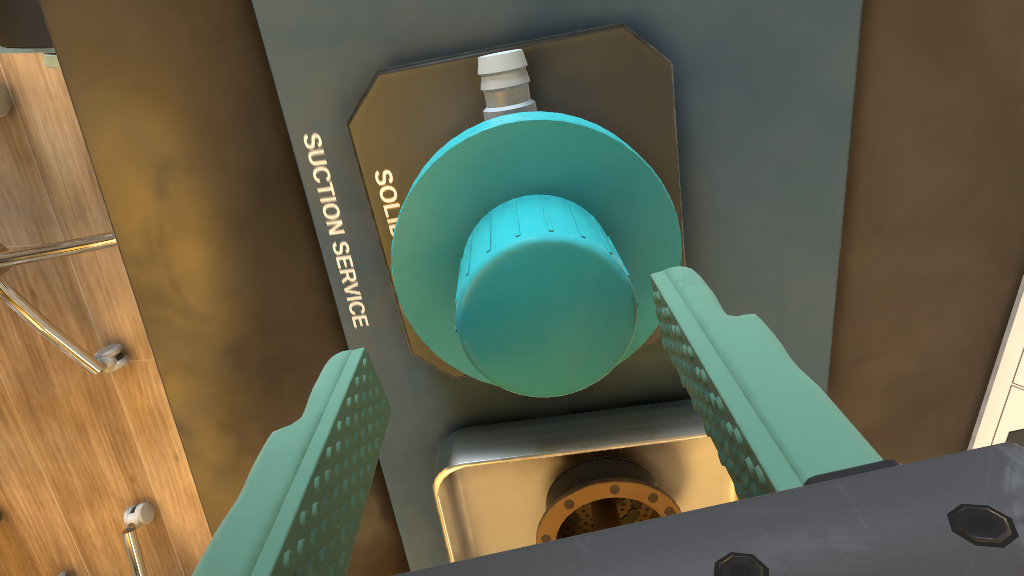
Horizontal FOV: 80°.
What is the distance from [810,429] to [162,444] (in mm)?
1588

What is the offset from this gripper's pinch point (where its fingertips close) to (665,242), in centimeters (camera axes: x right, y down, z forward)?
(4.8, -2.9, 4.0)

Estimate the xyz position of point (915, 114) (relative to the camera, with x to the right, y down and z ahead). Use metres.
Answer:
(0.164, -0.071, 0.247)

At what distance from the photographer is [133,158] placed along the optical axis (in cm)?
24.5

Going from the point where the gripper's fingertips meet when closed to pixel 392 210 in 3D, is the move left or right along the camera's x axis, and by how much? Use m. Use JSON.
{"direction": "left", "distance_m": 0.047}

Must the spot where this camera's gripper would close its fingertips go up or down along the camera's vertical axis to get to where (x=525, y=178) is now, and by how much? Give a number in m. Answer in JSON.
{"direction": "up", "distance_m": 0.047}

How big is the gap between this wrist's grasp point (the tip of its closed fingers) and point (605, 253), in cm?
3.2

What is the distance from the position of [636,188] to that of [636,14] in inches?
3.11

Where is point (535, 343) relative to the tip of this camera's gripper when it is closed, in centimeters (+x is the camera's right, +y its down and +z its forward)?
(0.6, 0.1, 0.9)

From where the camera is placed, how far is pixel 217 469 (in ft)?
1.013

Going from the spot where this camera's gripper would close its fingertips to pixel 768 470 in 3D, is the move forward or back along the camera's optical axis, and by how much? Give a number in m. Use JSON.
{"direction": "back", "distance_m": 0.071}

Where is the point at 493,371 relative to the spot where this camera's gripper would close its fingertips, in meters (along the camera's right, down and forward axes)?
(-0.006, 0.008, 0.012)

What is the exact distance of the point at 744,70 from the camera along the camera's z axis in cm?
23.1

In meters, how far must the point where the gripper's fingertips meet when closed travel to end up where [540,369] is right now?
0.016

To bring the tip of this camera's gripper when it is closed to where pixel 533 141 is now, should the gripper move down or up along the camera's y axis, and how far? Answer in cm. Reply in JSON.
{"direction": "up", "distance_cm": 5.7}

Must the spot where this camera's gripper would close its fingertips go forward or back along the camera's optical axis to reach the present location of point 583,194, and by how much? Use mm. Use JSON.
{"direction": "forward", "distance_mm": 33}

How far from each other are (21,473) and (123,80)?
1620 mm

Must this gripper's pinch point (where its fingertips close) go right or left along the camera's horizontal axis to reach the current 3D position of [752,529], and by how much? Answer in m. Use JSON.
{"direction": "right", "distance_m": 0.022}

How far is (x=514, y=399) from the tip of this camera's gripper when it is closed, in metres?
0.141

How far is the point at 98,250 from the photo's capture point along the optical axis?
3.931 ft
